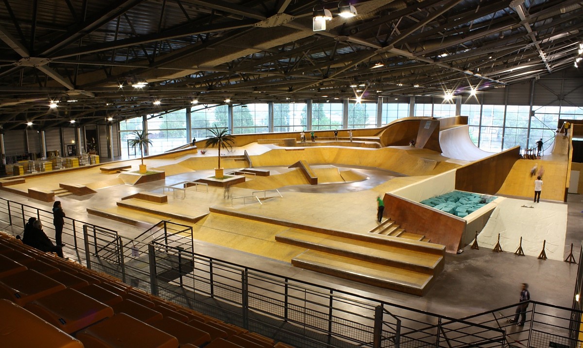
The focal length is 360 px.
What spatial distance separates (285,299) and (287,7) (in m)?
5.80

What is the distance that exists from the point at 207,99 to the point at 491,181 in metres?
22.1

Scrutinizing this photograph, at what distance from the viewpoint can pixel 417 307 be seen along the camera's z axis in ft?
24.1

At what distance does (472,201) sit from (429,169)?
6.55 m

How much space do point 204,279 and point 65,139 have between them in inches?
1398

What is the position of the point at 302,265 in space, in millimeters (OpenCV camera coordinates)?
(288, 2294, 9031)

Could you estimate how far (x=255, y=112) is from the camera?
43656 millimetres

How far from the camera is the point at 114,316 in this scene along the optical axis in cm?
252

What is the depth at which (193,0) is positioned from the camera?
19.7 ft

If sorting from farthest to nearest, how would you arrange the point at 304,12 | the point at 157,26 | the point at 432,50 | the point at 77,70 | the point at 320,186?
1. the point at 320,186
2. the point at 432,50
3. the point at 77,70
4. the point at 157,26
5. the point at 304,12

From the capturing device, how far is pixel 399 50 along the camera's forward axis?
47.8 feet

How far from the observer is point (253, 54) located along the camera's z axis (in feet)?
53.9

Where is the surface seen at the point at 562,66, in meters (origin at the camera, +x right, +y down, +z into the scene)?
(26.81, -10.65, 35.50)

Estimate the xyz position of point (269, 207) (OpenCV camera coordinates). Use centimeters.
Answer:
(-81, 126, 1340)

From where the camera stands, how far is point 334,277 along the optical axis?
28.4 ft

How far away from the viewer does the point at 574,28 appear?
15.7 meters

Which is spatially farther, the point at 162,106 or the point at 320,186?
the point at 162,106

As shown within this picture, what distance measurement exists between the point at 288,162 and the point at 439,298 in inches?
716

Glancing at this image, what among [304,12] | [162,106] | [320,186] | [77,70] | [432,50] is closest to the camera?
[304,12]

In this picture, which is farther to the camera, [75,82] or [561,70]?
[561,70]

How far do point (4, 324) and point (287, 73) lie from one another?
607 inches

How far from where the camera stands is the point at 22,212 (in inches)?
422
